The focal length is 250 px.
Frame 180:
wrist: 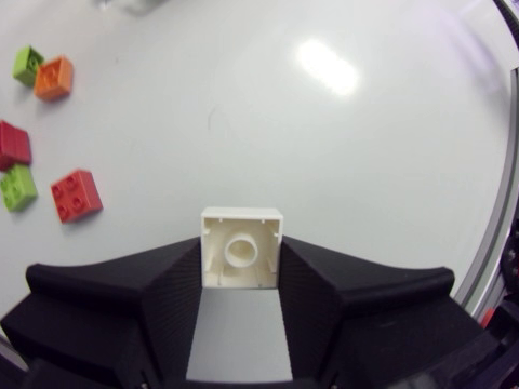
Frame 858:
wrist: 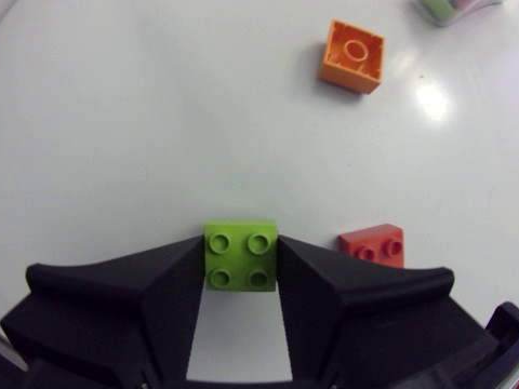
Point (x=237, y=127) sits 13.0 centimeters from the camera.
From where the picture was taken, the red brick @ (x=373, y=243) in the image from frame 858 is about 11.1 centimeters away.
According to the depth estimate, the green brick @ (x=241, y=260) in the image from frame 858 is 10.5 centimeters from the camera.
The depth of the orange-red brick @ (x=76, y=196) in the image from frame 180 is 13.4 centimeters.
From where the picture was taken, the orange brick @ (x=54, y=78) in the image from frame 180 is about 13.4 centimeters away.
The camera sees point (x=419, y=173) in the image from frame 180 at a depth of 19.4 centimeters.
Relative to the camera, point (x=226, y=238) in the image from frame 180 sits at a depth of 10.1 centimeters.
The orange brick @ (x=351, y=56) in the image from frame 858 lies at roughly 10.9 centimeters from the camera.
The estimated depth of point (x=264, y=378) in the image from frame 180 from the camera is 16.9 centimeters.
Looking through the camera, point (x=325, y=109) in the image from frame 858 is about 12.7 centimeters away.
